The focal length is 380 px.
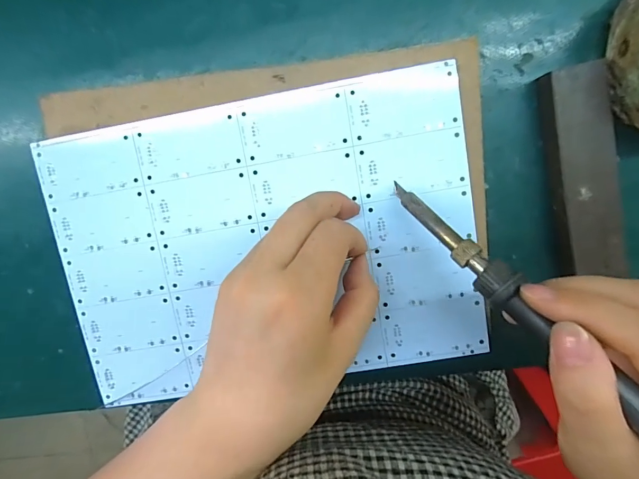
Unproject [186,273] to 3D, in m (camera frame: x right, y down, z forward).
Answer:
(-0.079, 0.020, 0.220)

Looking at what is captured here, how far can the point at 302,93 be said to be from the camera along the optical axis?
0.674 ft

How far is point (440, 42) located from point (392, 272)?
13.4 centimetres

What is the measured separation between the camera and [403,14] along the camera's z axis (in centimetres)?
21.5

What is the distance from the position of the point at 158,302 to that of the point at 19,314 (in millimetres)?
115

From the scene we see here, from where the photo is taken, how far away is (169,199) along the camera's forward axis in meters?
0.213

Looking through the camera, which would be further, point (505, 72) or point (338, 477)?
point (505, 72)

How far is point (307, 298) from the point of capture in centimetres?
14.8

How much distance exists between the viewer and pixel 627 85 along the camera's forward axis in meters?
0.209

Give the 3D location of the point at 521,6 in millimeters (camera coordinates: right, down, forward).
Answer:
(112, -130, 215)

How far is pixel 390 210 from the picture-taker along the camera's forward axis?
0.703ft

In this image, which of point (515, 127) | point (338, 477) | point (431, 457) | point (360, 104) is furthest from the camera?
point (515, 127)

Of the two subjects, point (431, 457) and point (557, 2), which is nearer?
point (431, 457)

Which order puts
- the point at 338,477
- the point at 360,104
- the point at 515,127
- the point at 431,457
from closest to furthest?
the point at 338,477
the point at 431,457
the point at 360,104
the point at 515,127

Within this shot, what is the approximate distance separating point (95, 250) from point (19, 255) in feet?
0.239

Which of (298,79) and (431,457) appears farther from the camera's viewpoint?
(298,79)

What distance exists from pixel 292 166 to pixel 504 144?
12.7 centimetres

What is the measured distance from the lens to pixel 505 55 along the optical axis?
8.63 inches

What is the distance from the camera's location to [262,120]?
0.207 metres

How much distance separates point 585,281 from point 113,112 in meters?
0.253

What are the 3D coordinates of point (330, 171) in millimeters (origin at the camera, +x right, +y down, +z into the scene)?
(6, -38, 210)

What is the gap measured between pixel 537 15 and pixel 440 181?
0.108 metres

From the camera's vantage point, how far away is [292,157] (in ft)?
0.685
